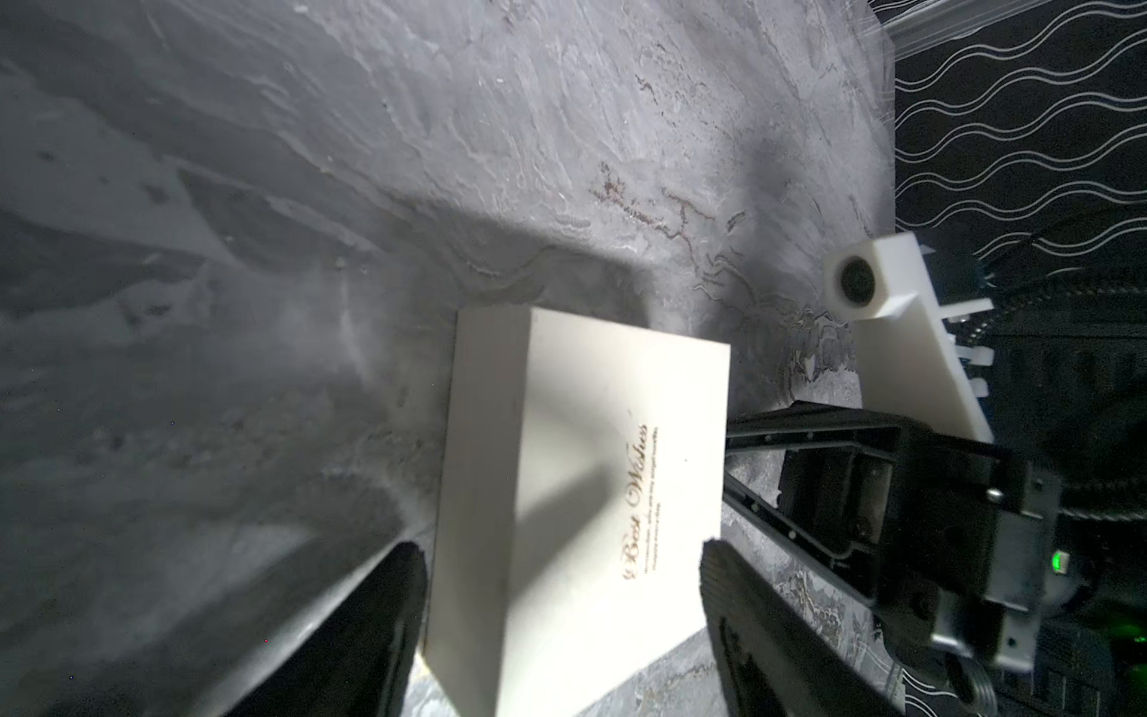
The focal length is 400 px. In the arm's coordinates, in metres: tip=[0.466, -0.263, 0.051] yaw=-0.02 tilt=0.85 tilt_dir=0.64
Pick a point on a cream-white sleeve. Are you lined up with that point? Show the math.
Cream-white sleeve: pixel (589, 466)
Spot straight below the gripper: (560, 563)
Offset right in the picture ≈ 0.010 m
Offset up in the picture ≈ 0.020 m
Picture right, in the arm's axes = (cos(yaw), sin(yaw)) = (cos(-0.02), sin(-0.02)) = (1.000, -0.020)
Picture up, in the arm's axes = (-sin(yaw), cos(yaw)) = (0.020, 1.000)
Move = offset right · picture right + offset up · picture up = 0.010 · (1.000, -0.020) + 0.020 · (0.020, 1.000) = (0.010, 0.020) m
Target = tip + move = (0.466, -0.263) + (0.010, 0.020) = (0.476, -0.243) m
Length of the move = √(0.010² + 0.020²) = 0.022 m
Lined up (within 0.02 m)? 0.022 ≥ 0.02, so no
